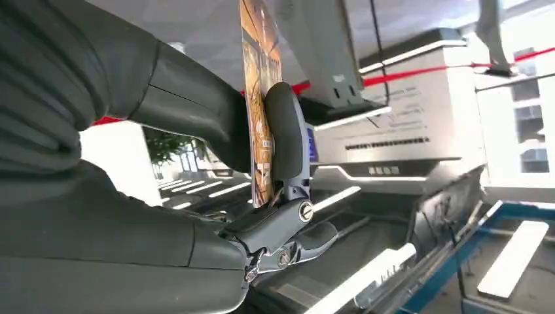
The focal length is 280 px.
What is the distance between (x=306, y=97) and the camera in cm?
129.4

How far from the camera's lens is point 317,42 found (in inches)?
46.77

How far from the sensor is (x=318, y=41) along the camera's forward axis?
3.905ft

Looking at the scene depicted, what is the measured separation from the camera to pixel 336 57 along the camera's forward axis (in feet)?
4.03

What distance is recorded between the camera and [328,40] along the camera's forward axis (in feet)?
3.99

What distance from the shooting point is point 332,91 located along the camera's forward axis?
1197 millimetres

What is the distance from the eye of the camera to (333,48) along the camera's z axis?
122.5 cm

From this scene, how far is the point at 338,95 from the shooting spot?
3.978 feet
